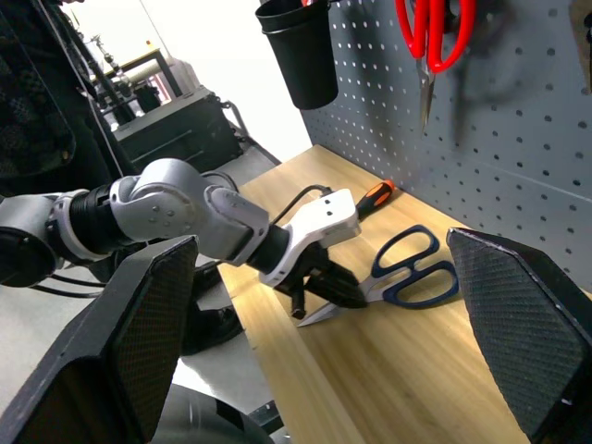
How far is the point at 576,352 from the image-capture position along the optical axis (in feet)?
0.20

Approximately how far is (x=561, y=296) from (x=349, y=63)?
1.548ft

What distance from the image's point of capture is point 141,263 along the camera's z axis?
0.08m

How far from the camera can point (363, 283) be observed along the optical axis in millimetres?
420

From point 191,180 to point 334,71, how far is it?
0.798ft

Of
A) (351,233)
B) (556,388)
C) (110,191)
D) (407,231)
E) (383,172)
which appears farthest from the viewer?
(383,172)

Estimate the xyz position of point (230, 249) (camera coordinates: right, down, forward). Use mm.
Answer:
(-57, 27, 343)

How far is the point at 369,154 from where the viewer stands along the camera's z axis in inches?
22.95

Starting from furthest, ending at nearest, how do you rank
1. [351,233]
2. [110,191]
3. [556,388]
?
[351,233] → [110,191] → [556,388]

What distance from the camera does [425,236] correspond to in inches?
17.53

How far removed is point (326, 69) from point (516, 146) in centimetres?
22.7

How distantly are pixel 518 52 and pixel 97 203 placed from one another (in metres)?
0.34

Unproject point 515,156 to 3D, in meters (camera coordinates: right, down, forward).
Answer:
(0.192, -0.055, 0.311)

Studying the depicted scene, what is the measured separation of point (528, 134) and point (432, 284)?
17.2cm

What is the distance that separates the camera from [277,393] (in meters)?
0.35

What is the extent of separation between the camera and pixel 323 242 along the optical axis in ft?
1.21

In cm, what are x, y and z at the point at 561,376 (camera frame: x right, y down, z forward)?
(4.6, 2.7, 6.2)

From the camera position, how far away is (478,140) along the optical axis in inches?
13.37

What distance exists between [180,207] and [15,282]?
0.17m

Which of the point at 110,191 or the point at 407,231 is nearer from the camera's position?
the point at 110,191

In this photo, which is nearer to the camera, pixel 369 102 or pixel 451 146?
pixel 451 146

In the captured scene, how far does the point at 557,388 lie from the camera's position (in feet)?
0.20

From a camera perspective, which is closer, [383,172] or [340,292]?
[340,292]
